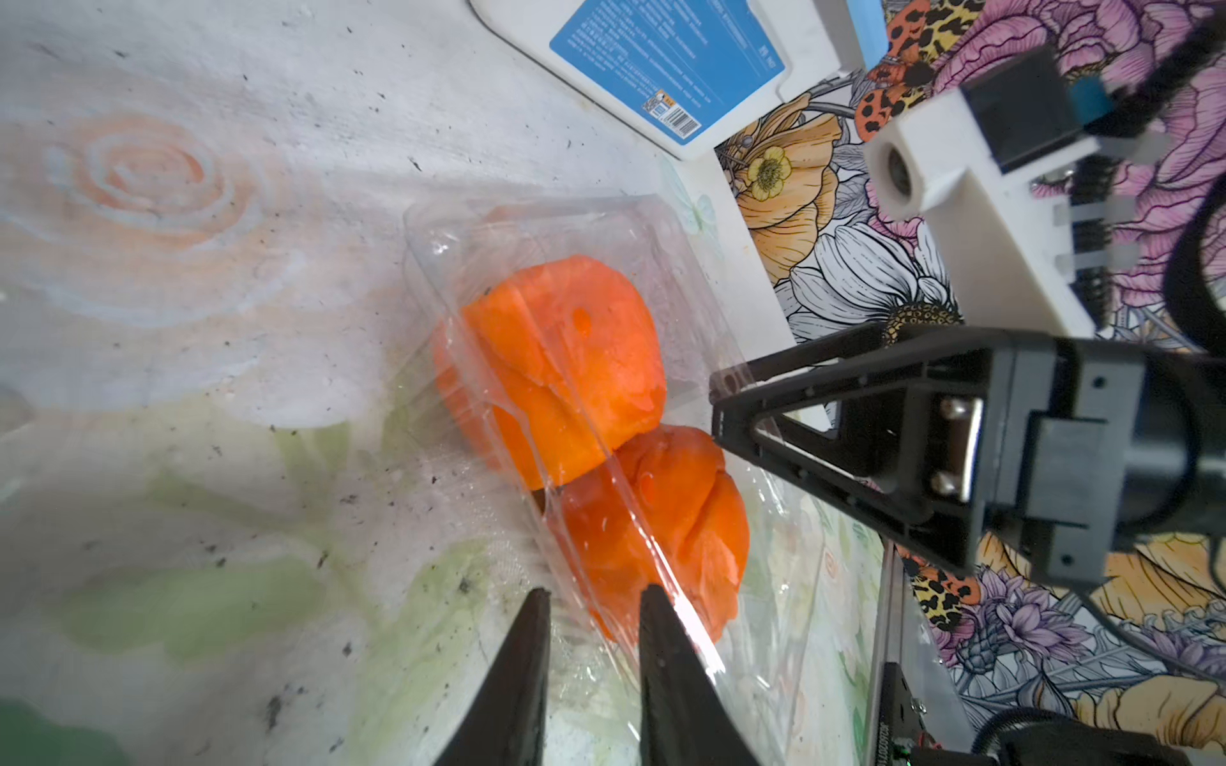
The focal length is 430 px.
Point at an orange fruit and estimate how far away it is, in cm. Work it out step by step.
Pixel: (564, 328)
Endpoints: (540, 265), (602, 462)
Span in the image = √((602 − 540)² + (462 − 265)²) = 207 px
Real span ≈ 6.0 cm
Depth = focal length × real span ÷ span in the image = 430 × 6.0 ÷ 207 = 12.5 cm
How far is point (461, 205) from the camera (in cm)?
19.0
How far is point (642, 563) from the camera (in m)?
0.129
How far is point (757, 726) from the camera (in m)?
0.222
